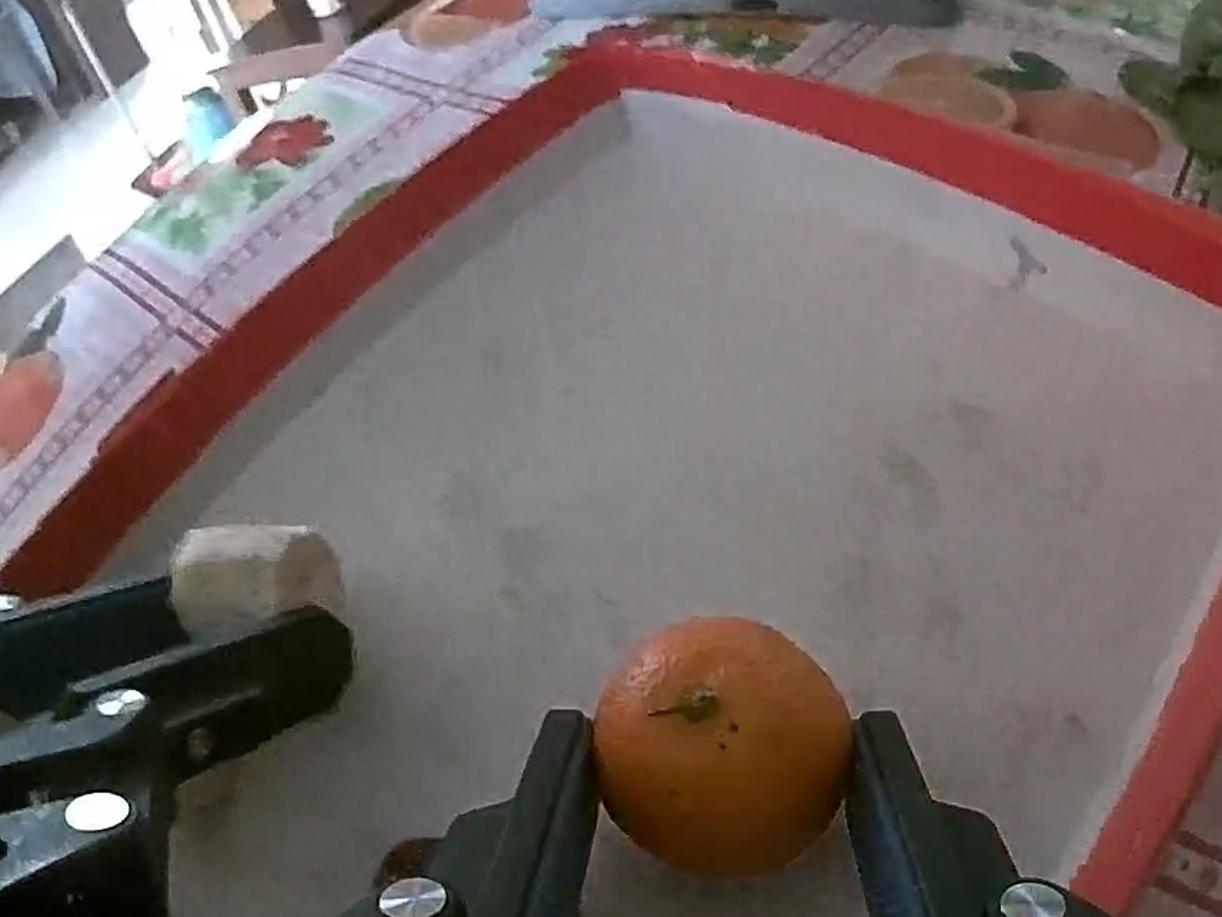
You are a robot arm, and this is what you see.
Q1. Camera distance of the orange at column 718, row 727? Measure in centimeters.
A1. Approx. 10.5 centimeters

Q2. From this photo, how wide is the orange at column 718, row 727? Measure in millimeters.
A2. Approx. 33 millimeters

